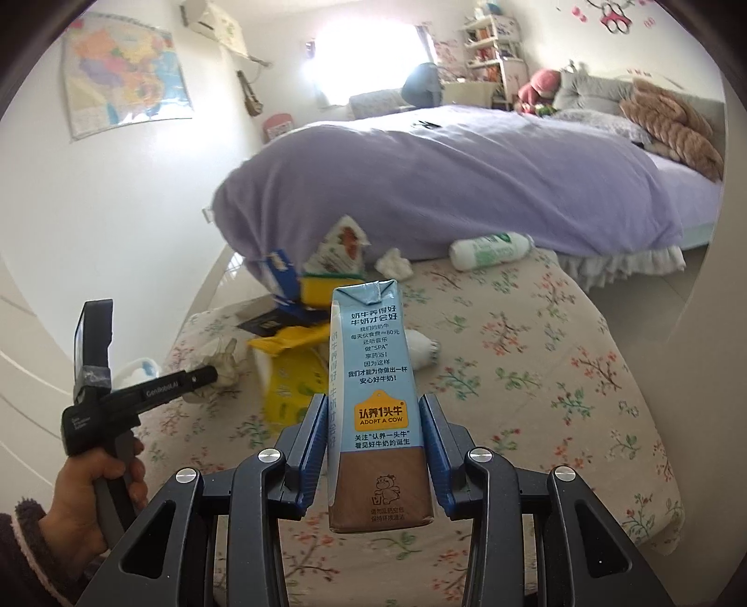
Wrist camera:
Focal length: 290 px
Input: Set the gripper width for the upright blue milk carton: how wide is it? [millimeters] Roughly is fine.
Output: Around 34 mm, I'd say.
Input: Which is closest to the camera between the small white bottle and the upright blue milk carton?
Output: That would be the upright blue milk carton.
